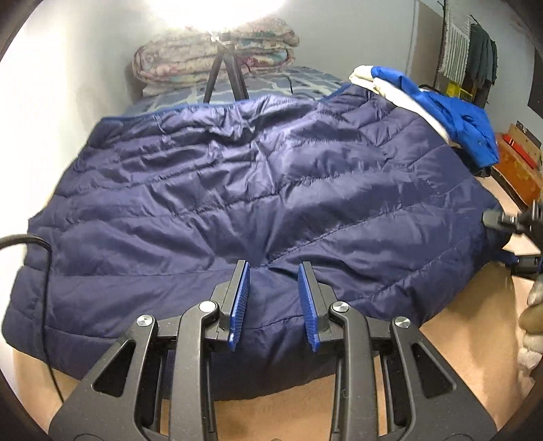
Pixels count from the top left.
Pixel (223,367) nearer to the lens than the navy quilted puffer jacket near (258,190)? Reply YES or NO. YES
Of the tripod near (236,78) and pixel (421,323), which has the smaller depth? pixel (421,323)
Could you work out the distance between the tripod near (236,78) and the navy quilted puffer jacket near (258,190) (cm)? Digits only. 28.0
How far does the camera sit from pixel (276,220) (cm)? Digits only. 15.3
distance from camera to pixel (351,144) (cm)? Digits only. 21.8
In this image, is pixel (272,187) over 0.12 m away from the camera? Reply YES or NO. YES
